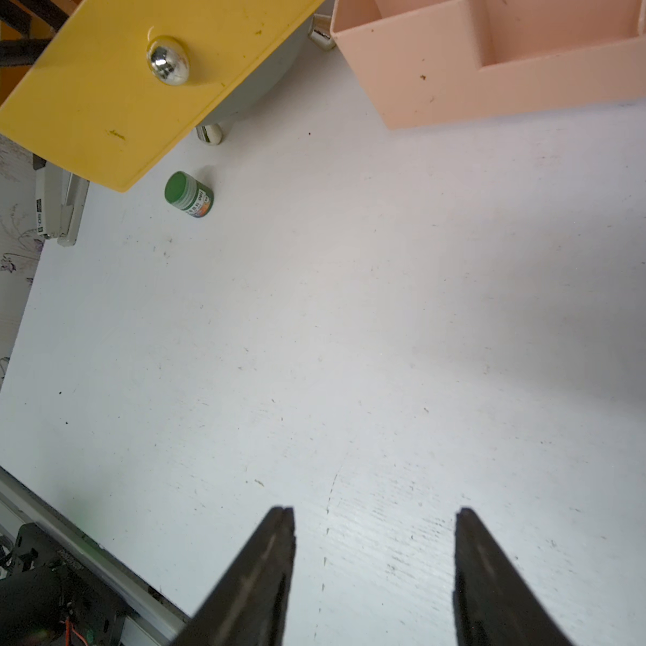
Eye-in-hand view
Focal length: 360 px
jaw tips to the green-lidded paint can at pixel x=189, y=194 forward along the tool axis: 31 cm.
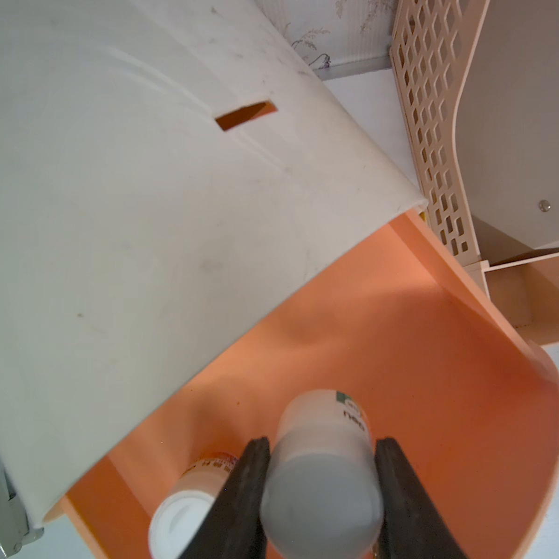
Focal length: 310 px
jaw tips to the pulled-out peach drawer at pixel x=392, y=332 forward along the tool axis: 7 cm.
